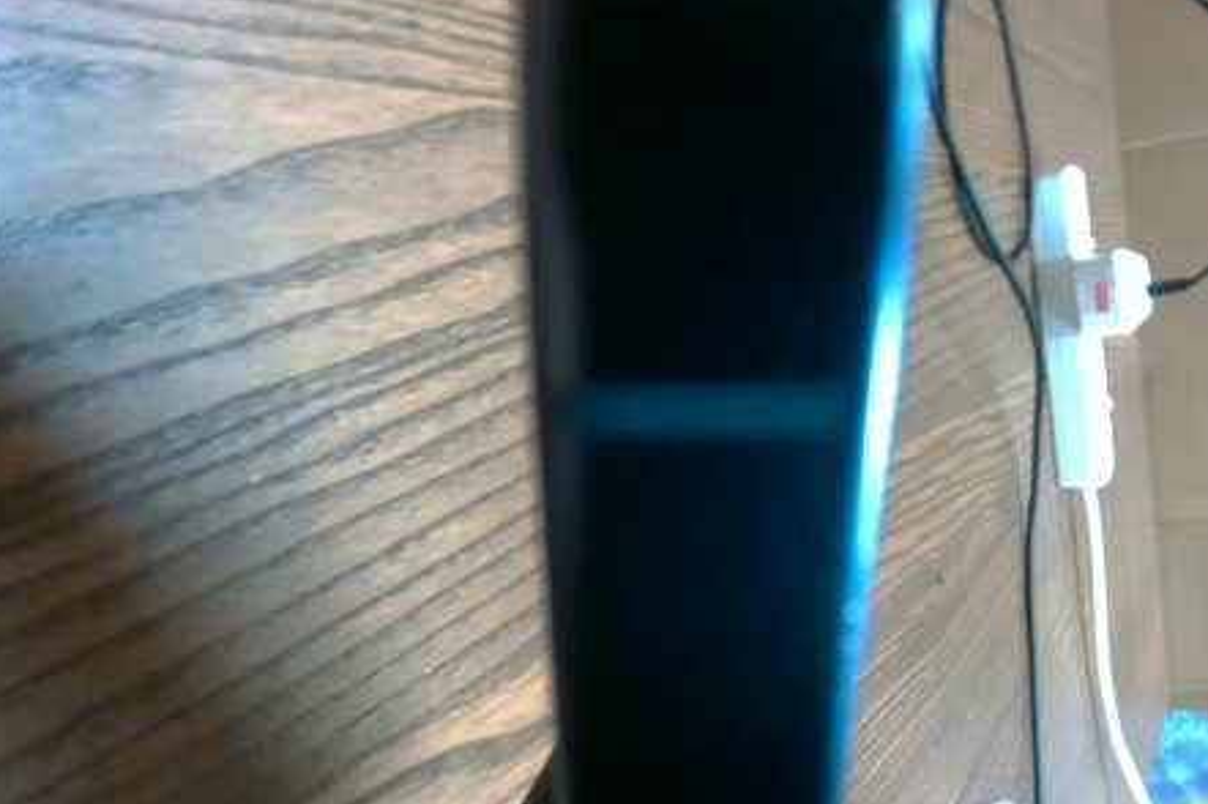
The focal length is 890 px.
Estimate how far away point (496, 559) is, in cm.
18.5
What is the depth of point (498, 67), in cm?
19.2
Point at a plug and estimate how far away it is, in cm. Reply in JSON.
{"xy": [1094, 288], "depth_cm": 53.9}
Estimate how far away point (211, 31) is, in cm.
14.1
